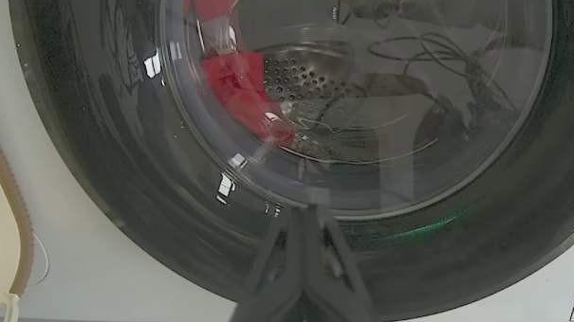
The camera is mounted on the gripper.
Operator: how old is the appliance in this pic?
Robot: can't tell from a photo
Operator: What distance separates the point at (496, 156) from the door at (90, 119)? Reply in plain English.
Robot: distance from the point at (496, 156) to the door at (90, 119) is roughly 30.6 cm
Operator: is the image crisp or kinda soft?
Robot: It's a bit soft, and the gripper at the bottom is blurry.
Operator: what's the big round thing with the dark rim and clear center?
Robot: It looks like the door of a front-loading washer or dryer.
